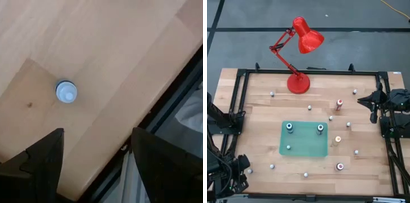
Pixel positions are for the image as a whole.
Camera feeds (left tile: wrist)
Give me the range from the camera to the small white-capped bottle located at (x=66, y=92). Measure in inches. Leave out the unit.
6.0

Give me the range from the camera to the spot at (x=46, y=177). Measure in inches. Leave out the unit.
2.9

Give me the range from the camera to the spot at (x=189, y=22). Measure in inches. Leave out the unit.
8.5

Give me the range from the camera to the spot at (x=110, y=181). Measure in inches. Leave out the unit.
8.6

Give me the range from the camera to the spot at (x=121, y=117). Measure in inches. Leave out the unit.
8.5

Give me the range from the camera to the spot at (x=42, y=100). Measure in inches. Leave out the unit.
7.2

